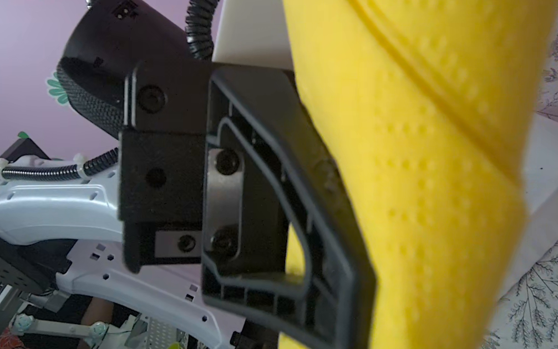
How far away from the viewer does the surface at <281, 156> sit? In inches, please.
It's 2.7 inches away.

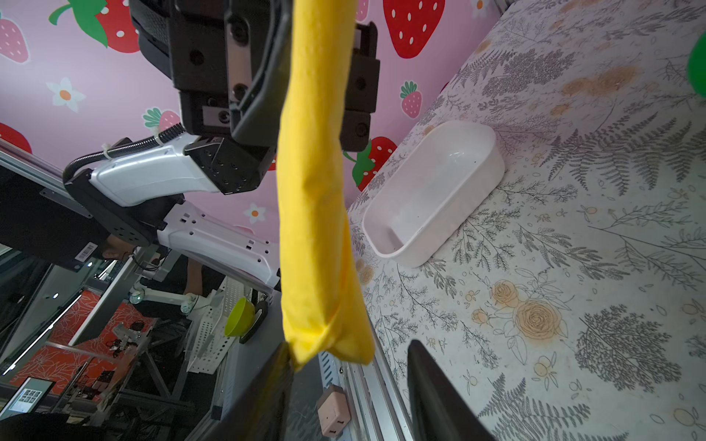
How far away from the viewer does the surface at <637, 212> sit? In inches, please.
It's 9.4 inches away.

